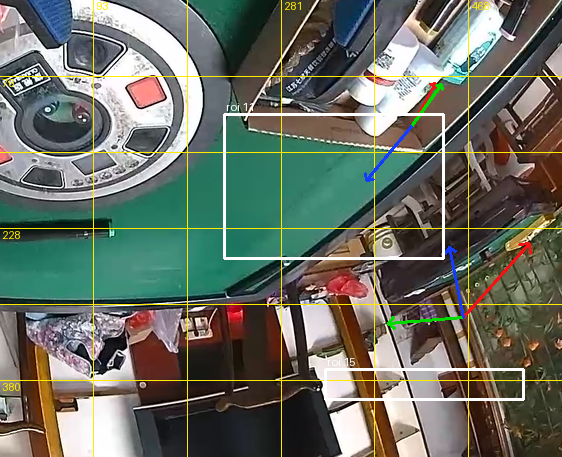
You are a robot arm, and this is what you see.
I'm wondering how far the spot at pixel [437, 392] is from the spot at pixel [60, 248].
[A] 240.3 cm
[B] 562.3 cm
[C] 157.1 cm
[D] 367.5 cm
D
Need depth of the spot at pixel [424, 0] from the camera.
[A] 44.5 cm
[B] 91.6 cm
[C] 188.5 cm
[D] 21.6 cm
D
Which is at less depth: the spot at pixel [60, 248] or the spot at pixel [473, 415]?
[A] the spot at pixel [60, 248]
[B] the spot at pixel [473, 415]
A
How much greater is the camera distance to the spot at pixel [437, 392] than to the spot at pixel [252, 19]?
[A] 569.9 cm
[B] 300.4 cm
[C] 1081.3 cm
B
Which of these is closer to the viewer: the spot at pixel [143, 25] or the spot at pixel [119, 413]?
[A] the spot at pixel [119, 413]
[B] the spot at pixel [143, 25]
B
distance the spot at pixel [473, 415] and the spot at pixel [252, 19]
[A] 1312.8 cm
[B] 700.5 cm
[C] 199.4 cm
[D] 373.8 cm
D
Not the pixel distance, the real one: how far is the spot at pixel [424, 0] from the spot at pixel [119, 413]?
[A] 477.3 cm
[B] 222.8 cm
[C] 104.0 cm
B
